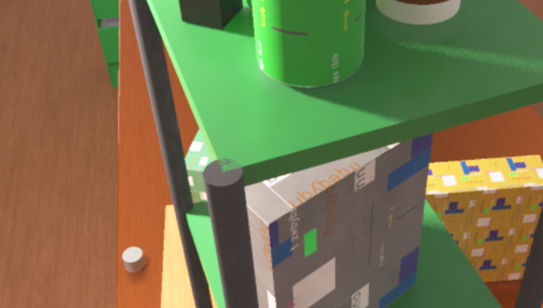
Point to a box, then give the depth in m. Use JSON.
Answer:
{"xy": [335, 246], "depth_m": 0.518}

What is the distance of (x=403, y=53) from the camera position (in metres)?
0.434

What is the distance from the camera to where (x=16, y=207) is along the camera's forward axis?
234.7cm

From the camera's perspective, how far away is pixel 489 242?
3.100ft

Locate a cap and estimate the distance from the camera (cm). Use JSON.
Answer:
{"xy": [133, 259], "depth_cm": 105.3}

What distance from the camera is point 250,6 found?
18.75 inches

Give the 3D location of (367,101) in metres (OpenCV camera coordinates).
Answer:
(0.055, -0.030, 0.400)

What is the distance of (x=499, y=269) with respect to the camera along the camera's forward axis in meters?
0.988

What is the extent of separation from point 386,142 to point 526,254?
2.175ft

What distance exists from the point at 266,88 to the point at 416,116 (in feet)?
0.298

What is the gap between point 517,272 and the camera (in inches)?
39.16

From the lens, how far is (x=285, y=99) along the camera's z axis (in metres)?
0.406

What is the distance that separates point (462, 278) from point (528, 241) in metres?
0.345

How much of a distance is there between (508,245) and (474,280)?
0.334 meters

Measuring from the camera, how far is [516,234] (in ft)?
3.071

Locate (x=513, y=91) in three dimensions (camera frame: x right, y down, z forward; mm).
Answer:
(142, -37, 400)
